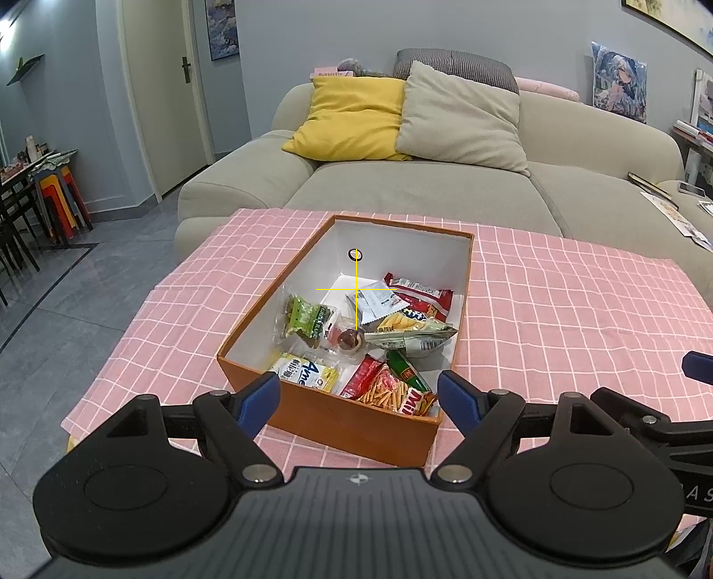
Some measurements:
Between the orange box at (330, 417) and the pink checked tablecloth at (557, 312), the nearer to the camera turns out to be the orange box.
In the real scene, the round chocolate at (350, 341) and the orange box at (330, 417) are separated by 5.8 inches, point to point.
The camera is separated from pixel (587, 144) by 40.5 inches.
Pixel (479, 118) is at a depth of 37.3 inches.
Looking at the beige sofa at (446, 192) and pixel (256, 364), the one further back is the beige sofa at (446, 192).
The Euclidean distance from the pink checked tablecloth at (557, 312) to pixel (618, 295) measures 6.7 inches.
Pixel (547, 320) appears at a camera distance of 18.1 inches.
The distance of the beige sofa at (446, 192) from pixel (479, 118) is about 15.7 inches.
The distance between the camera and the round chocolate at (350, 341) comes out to 16.6 inches.
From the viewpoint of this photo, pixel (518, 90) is 40.3 inches away.
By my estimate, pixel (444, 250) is 18.5 inches from the camera.
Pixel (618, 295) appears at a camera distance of 19.1 inches.
